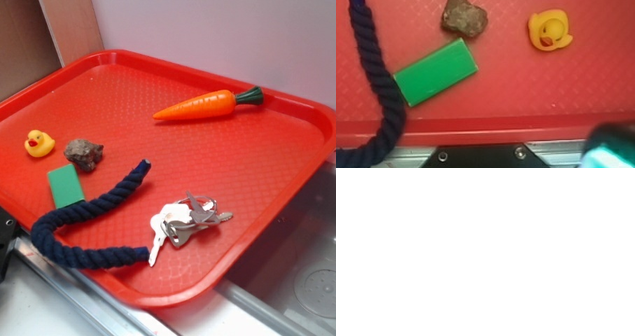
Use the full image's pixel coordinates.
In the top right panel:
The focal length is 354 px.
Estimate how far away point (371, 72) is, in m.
0.285
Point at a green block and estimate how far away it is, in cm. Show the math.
Location: (436, 73)
Edge pixels: (402, 91), (471, 53)
Apparent size = sqrt((471 - 402)**2 + (91 - 53)**2) = 79 px
Physical size ~ 6.3 cm
Distance from the camera = focal length * physical size / apparent size = 354 * 6.3 / 79 = 28.2 cm
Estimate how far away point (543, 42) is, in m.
0.294
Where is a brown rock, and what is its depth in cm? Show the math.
Location: (464, 14)
Edge pixels: (445, 7), (488, 23)
Apparent size = sqrt((488 - 445)**2 + (23 - 7)**2) = 46 px
Physical size ~ 3.7 cm
Distance from the camera = focal length * physical size / apparent size = 354 * 3.7 / 46 = 28.5 cm
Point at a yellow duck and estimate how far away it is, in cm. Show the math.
Location: (550, 30)
Edge pixels: (544, 10), (553, 50)
Apparent size = sqrt((553 - 544)**2 + (50 - 10)**2) = 41 px
Physical size ~ 3.4 cm
Distance from the camera = focal length * physical size / apparent size = 354 * 3.4 / 41 = 29.4 cm
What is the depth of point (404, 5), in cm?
29.6
